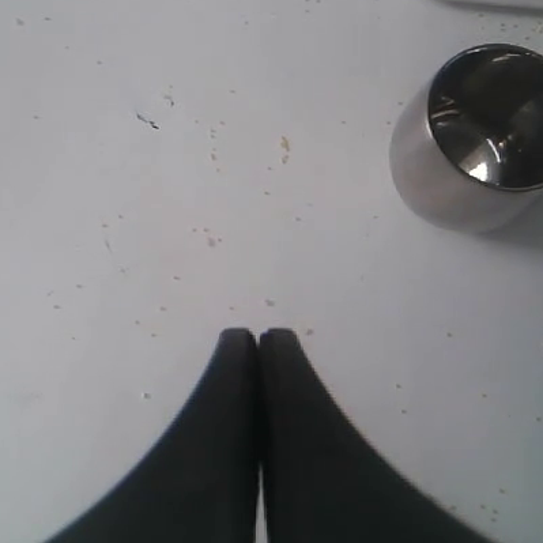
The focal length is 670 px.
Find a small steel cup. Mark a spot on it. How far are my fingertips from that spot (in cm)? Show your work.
Where the fingertips would meet: at (256, 378), depth ≈ 12.0 cm
Small steel cup: at (491, 134), depth ≈ 33.6 cm
Ahead = object depth − fingertip depth = 33.6 − 12.0 = 21.6 cm
Right of the fingertips ≈ 12.0 cm
Down from the fingertips ≈ -6.5 cm
Distance = √(ahead² + right² + down²) = √(21.6² + 12.0² + (-6.5)²) = 25.6 cm
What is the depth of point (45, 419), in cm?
30.2
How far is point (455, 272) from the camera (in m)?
0.33
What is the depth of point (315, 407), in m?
0.09
